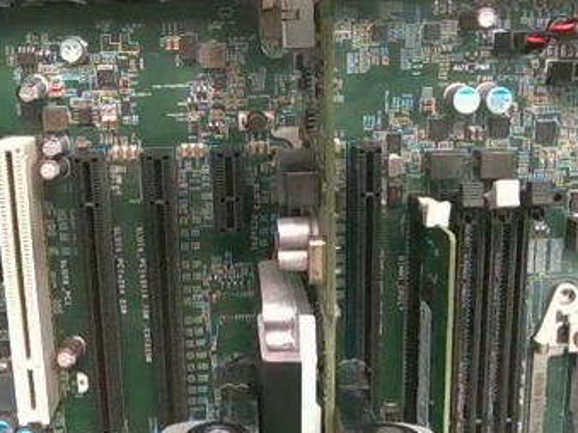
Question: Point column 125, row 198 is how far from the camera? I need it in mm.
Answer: 202 millimetres from the camera.

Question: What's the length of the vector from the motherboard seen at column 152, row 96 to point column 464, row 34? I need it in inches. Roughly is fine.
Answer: Best guess: 4 inches.

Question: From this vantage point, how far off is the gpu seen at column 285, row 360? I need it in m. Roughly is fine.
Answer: About 0.13 metres.

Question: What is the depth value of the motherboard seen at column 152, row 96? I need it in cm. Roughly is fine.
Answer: That's 20 centimetres.

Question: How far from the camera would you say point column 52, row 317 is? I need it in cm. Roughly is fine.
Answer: About 21 centimetres from the camera.

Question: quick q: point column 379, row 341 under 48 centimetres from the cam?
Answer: Yes

